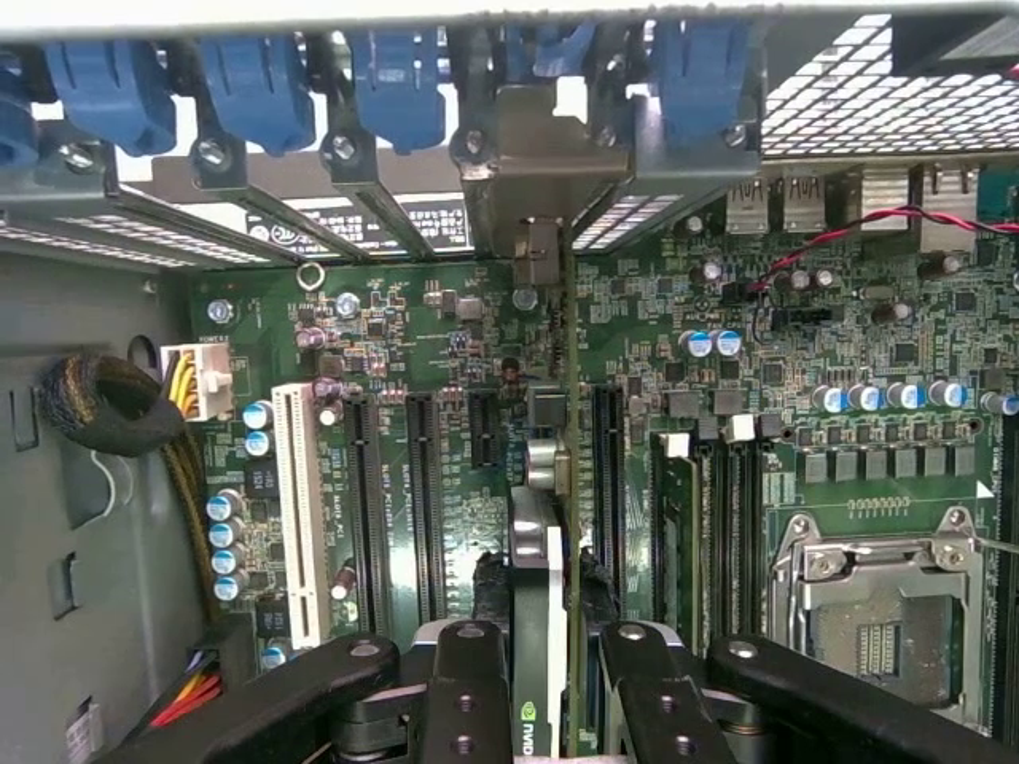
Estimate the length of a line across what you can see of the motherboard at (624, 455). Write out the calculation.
True span ≈ 27.7 cm
Edge pixels: (202, 424), (1002, 483)
Apparent span = √((1002 − 202)² + (483 − 424)²) = 802 px
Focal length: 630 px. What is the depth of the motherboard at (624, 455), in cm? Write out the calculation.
Depth = focal length × true span / apparent span = 630 × 27.7 / 802 = 21.8 cm
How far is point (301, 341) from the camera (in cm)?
20.4
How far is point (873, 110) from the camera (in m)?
0.13
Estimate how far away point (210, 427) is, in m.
0.21
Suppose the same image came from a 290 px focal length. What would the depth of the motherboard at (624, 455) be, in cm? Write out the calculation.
Depth = focal length × true span / apparent span = 290 × 27.7 / 802 = 10.0 cm
